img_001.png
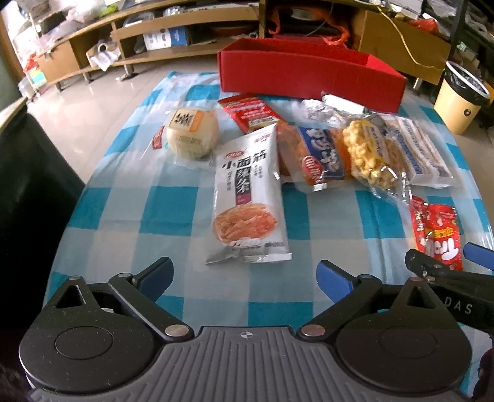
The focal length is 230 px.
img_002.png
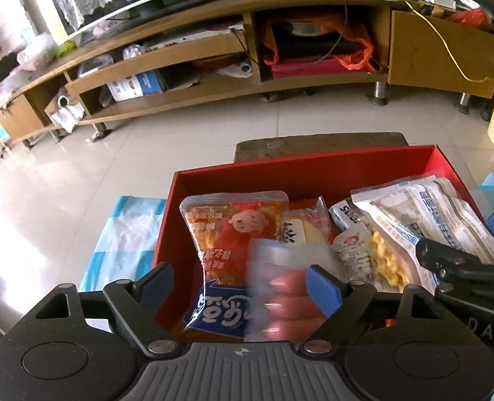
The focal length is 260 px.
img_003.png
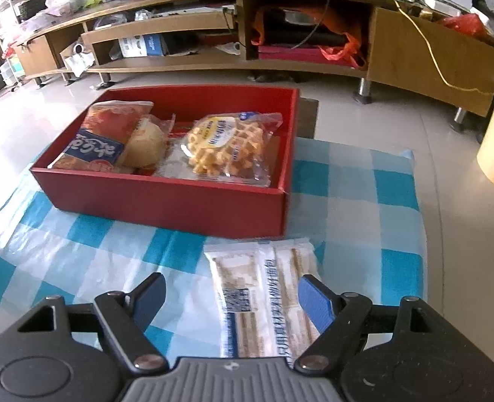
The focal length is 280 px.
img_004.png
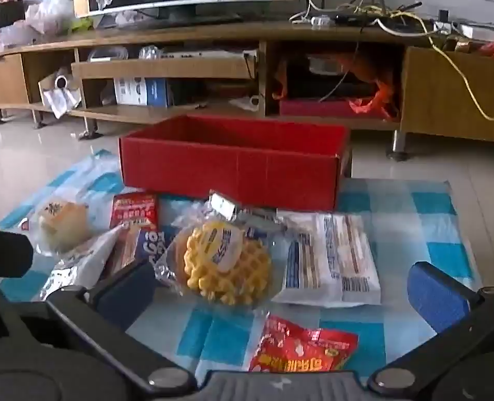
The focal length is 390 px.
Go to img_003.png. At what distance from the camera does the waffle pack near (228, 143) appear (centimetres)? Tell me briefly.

Roughly 26.1 cm.

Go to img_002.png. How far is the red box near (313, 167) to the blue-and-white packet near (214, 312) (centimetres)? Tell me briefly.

Somewhere around 16.3 cm.

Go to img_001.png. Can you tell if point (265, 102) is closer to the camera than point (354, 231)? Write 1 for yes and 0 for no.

0

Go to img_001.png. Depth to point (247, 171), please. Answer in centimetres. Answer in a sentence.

I'd say 20.3 cm.

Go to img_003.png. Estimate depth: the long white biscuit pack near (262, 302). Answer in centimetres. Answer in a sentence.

I'd estimate 20.1 cm.

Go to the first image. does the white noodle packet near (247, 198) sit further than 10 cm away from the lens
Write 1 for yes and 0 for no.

1

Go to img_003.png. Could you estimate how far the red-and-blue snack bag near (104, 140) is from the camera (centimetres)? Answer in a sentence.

It's 26.9 cm away.

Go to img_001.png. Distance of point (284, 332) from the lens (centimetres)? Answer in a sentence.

I'd say 6.0 cm.

